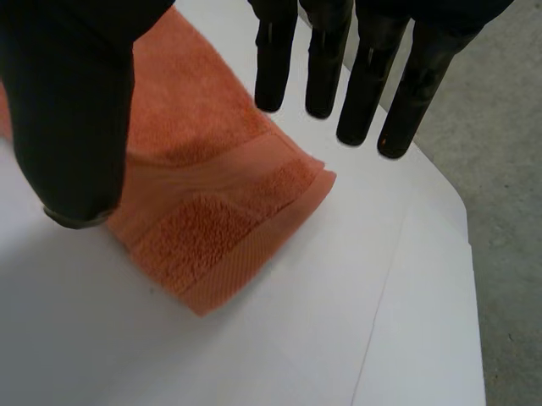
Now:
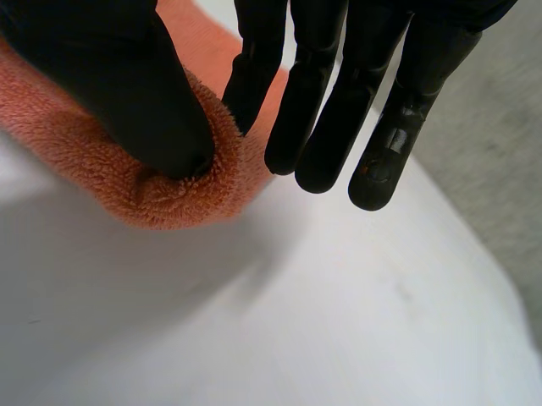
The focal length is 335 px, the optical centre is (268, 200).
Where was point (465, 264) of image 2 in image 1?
[401, 169]
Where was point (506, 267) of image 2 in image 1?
[454, 180]
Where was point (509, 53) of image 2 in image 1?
out of view
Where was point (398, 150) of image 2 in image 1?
moved
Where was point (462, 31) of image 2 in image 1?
on the gripper
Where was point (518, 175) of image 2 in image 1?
[457, 85]
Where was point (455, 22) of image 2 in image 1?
on the gripper
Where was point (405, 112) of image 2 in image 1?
moved
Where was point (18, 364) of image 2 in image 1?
out of view
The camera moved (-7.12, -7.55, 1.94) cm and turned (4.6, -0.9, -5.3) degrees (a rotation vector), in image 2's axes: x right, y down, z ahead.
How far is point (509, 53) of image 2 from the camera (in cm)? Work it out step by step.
In image 1: out of view, so can't triangulate
Estimated depth ≈ 50.0 cm
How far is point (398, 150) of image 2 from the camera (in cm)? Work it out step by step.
In image 1: it moved, so can't triangulate
Estimated depth ≈ 11.7 cm
